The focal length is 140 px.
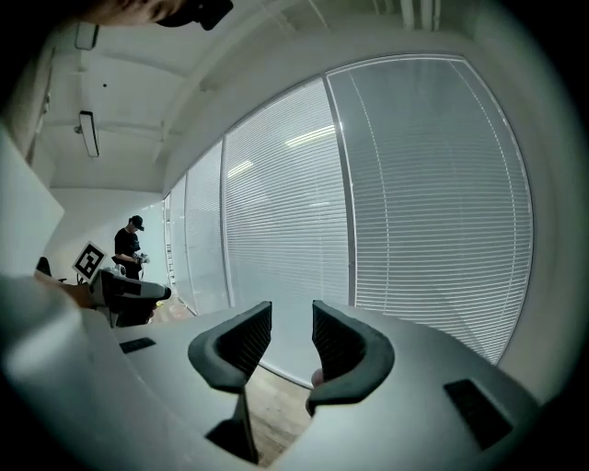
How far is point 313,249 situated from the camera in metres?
0.803

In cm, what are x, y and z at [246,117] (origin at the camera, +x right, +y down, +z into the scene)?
(-46.6, -114.3, 108.7)

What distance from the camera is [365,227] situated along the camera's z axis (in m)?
0.640

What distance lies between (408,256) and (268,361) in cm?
146.9

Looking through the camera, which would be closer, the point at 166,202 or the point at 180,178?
the point at 180,178

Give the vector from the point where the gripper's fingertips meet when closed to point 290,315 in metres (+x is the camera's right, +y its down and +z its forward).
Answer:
(-0.017, 0.535, 0.797)

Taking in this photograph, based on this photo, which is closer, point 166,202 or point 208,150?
point 208,150

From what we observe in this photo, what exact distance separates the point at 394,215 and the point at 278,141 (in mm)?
903

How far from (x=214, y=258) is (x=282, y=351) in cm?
112.7

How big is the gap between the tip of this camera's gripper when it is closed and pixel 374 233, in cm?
65.1

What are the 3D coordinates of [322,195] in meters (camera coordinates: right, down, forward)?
(0.163, -0.216, 0.761)

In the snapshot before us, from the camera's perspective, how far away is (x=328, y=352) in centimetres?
7.2

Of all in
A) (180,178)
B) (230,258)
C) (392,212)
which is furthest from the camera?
(180,178)

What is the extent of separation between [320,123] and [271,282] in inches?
44.88

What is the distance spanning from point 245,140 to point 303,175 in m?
0.770

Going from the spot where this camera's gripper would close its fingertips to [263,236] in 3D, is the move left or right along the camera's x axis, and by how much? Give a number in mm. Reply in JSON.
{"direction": "left", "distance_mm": 214}

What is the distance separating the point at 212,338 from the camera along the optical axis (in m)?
0.051

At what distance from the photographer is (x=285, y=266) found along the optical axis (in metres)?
0.909

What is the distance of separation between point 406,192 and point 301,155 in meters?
0.634

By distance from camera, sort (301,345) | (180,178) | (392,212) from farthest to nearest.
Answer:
(180,178)
(301,345)
(392,212)

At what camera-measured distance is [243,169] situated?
1.108 metres

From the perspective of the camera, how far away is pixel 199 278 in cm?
166.1

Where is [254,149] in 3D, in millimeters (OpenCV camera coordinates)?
(-329, -707, 1038)

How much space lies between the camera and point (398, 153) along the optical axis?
21.02 inches

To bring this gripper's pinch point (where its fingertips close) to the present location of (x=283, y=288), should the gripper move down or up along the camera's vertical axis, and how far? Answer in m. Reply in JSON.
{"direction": "down", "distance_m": 0.328}

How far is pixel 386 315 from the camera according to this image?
0.577 metres

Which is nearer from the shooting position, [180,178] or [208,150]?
[208,150]
